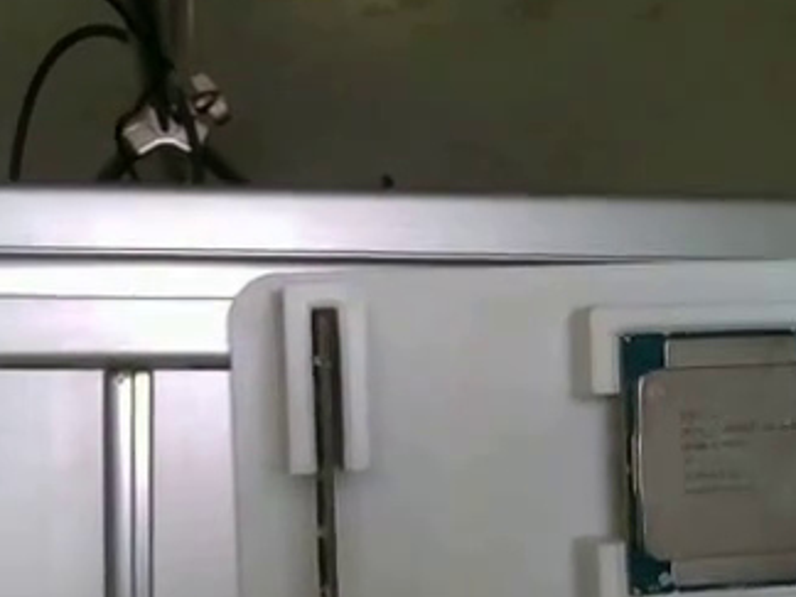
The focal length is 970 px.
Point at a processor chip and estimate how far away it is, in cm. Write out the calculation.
Position in the image: (730, 413)
Endpoints: (727, 333), (738, 586)
Span in the image = sqrt((738 - 727)^2 + (586 - 333)^2) = 253 px
Actual span: about 5.0 cm
Depth = focal length * actual span / span in the image = 970 * 5.0 / 253 = 19.2 cm
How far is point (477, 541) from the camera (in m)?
0.198
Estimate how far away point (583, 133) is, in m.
1.085
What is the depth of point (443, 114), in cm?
107.3
